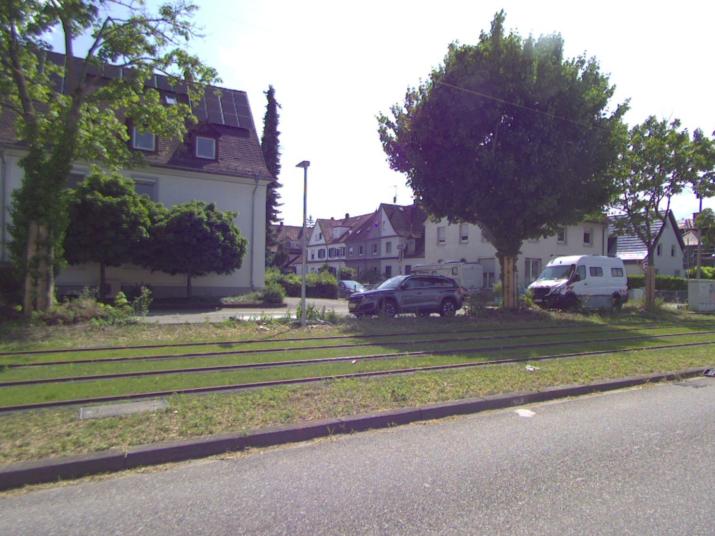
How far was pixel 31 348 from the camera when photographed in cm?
857

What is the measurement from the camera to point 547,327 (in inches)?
556

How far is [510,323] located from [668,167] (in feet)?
58.8

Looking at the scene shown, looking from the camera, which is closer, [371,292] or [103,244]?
[371,292]

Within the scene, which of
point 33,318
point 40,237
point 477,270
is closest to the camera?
point 33,318

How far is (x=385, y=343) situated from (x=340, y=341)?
986 millimetres

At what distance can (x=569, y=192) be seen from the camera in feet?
67.5

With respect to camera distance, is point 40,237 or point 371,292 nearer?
point 40,237

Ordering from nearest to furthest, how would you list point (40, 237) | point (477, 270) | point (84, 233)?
point (40, 237) < point (84, 233) < point (477, 270)

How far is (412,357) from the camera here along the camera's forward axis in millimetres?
8461

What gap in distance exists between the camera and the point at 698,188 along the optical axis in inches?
1006

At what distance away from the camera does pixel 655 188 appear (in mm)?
23469

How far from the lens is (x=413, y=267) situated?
1558 inches

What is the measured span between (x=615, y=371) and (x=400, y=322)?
24.2ft

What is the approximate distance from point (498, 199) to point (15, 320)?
16212mm

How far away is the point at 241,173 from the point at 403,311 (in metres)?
14.1

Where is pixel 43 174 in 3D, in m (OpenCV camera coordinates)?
(-7.93, -2.26, 12.10)

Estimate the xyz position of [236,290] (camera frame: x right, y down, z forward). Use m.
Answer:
(-5.90, 1.06, 23.29)

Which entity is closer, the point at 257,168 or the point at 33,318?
the point at 33,318

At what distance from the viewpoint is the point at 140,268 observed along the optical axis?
23267 millimetres

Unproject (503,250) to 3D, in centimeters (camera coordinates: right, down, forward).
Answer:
(614, -70, 2000)

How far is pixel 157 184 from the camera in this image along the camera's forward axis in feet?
77.6

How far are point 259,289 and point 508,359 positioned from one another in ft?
54.5
